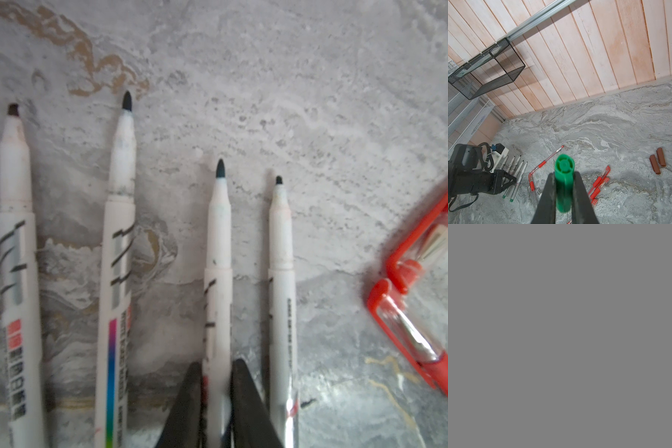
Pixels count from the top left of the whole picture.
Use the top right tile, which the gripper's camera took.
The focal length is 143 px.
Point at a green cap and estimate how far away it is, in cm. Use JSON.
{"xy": [564, 181], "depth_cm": 8.2}
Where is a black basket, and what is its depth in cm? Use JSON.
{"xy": [487, 76], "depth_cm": 78.7}
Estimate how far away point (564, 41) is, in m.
0.567
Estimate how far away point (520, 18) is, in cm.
54.9
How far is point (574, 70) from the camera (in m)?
0.635
